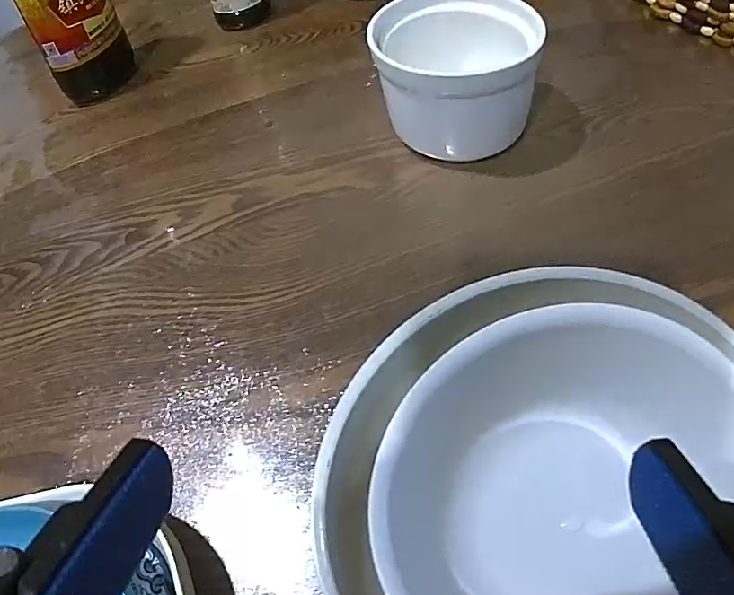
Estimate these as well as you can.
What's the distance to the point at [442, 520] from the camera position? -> 16 cm
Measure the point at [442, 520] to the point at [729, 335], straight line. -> 11 cm
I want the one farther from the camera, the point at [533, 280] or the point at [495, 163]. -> the point at [495, 163]
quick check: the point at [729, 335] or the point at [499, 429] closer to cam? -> the point at [729, 335]
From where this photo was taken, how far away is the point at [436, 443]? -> 16 cm
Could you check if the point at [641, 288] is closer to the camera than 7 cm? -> no
